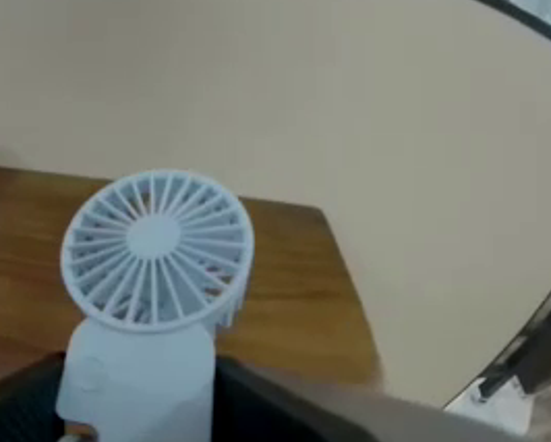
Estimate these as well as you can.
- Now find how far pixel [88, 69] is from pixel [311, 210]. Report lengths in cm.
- Around 28 cm.
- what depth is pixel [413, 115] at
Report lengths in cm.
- Close to 33 cm.
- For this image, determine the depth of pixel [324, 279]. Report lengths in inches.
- Roughly 11 in.
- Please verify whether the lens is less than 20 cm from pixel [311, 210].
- No.
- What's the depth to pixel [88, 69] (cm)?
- Roughly 25 cm.
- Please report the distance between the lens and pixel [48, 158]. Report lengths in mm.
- Approximately 285 mm.
